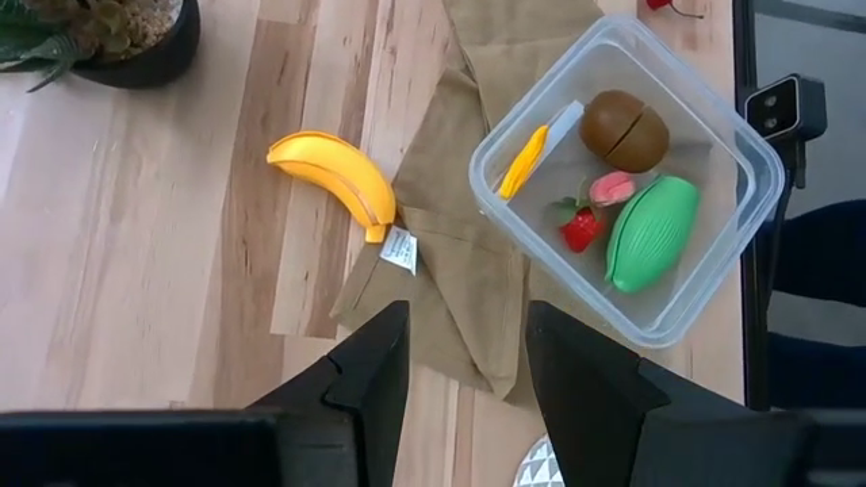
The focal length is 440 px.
[request] Where does the dull brown kiwi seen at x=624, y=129 lie, in cm, relative to the point between the gripper's closed fingertips? Use camera axes x right, y down, z forward.
[reply] 12.3, -10.2, 19.8
